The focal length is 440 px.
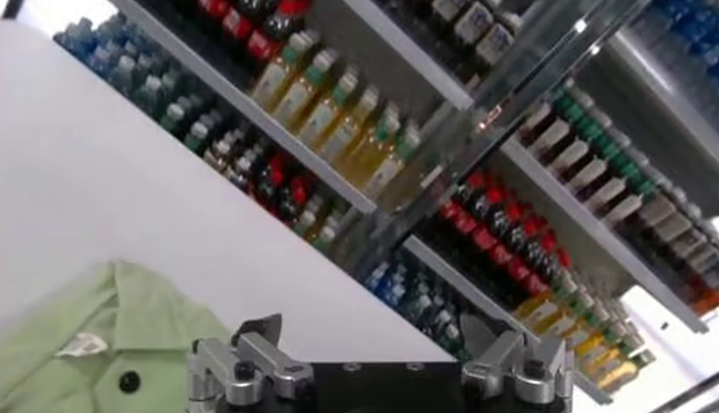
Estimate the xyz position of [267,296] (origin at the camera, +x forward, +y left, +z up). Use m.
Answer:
(0.471, 0.100, -0.098)

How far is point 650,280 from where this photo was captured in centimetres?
119.6

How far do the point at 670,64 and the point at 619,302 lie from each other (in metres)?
0.779

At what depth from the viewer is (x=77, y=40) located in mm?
1070

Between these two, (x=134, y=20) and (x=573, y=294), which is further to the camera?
(x=573, y=294)

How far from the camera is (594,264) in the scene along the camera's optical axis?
1557 millimetres

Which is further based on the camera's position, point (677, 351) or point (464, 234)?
point (677, 351)

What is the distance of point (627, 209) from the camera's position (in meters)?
1.168

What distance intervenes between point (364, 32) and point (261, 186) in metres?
0.531

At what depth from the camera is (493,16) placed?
3.416 feet

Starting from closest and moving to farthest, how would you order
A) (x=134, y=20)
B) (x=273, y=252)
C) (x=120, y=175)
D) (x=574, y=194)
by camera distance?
(x=120, y=175)
(x=273, y=252)
(x=134, y=20)
(x=574, y=194)

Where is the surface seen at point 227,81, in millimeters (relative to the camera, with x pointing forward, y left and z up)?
(1043, 315, 297)

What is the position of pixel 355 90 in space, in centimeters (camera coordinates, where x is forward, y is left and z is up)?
(114.7, 1.1, 29.9)

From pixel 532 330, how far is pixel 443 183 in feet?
1.917

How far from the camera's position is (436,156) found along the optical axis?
3.408 feet

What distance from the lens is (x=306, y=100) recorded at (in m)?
1.070

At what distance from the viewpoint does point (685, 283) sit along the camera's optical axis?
4.128ft

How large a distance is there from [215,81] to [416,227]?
59.6 centimetres

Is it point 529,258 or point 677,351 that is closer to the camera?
point 529,258

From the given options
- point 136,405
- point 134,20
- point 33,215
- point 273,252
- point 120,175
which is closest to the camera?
point 136,405

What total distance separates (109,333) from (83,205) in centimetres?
13.3

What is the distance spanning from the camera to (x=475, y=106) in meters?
1.031

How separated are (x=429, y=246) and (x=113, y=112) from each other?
87.0 centimetres
